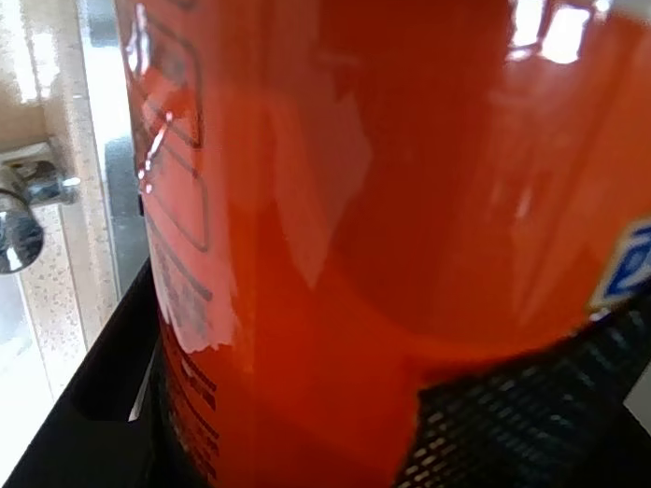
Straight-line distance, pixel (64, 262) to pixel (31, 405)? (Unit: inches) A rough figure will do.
approximately 7 inches

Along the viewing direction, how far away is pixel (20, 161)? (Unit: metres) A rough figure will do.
approximately 0.41 metres

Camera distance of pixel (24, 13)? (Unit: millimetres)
approximately 388 millimetres

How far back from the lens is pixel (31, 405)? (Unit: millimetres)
approximately 556 millimetres

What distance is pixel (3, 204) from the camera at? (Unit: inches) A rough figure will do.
approximately 15 inches

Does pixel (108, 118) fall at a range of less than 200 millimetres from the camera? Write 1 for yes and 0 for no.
0

